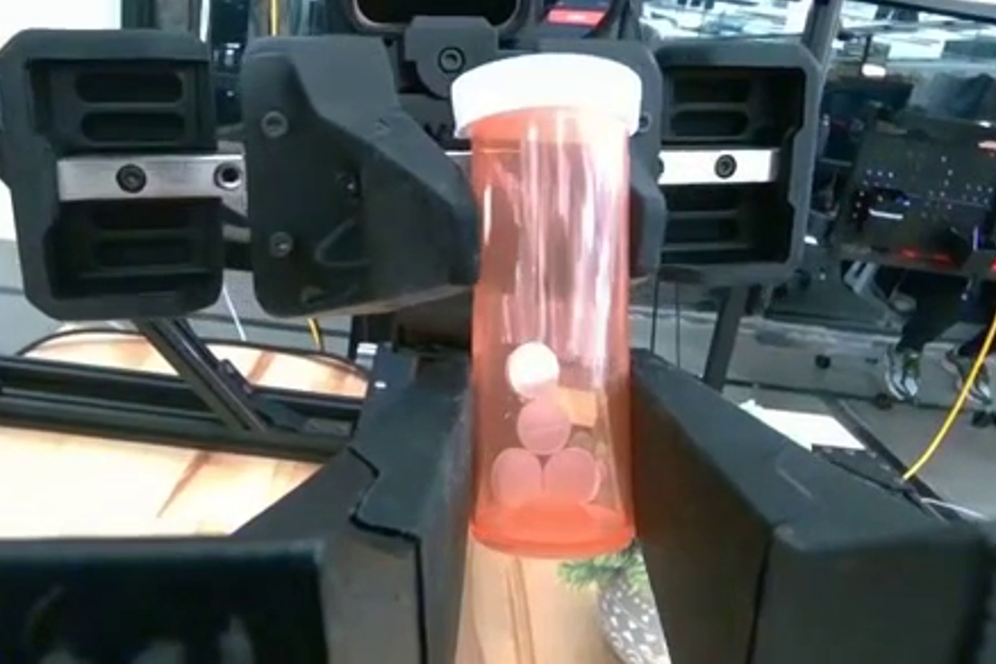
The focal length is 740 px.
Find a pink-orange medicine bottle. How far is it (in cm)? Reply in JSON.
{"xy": [549, 105], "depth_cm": 9.9}
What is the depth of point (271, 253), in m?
0.15
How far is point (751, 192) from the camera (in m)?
0.18
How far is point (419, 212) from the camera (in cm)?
11.5
